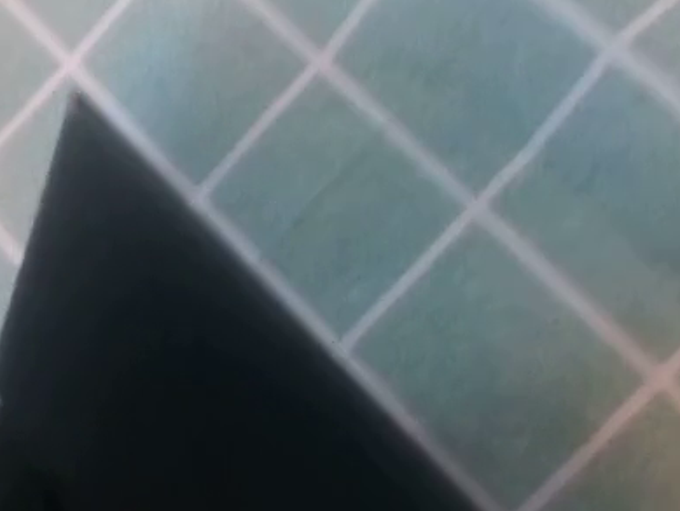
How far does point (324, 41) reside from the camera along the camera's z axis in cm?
27.0

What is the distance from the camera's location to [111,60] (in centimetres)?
29.4

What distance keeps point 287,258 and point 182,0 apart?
8.1cm

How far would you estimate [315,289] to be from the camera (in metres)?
0.254

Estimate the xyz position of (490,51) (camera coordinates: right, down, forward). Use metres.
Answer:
(0.036, -0.048, 0.252)

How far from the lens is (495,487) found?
0.738 ft

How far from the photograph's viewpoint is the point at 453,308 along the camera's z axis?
239 millimetres

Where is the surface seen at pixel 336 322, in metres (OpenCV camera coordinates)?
(-0.001, 0.016, 0.249)

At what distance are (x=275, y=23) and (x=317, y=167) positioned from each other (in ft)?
0.138

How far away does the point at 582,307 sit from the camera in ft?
0.747

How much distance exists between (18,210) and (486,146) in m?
0.130

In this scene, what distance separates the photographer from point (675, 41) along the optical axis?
236mm

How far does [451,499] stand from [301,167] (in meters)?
0.090

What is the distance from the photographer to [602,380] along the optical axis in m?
0.222

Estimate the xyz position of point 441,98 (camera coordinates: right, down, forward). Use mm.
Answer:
(24, -37, 254)

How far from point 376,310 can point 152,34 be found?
10.3cm

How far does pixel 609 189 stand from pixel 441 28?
0.194ft

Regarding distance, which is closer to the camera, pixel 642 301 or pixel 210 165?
pixel 642 301

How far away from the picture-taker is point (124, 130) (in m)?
0.286

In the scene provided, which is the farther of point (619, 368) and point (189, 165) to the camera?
point (189, 165)
